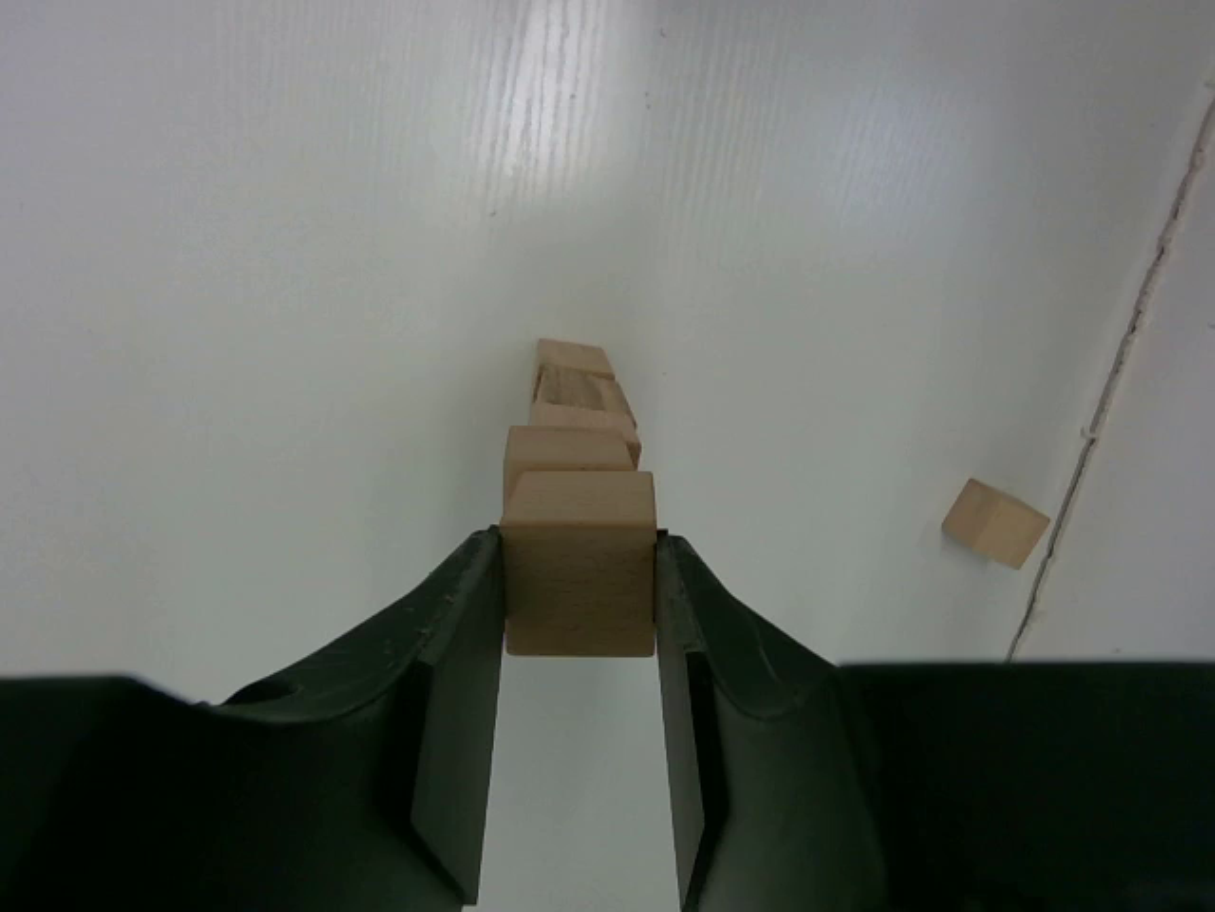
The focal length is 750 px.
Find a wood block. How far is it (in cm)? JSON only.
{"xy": [990, 521], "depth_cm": 35.2}
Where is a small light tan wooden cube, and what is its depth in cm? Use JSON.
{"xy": [534, 447], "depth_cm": 18.4}
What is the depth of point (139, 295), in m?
0.32
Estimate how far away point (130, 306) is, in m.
0.32
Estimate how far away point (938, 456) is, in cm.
37.0
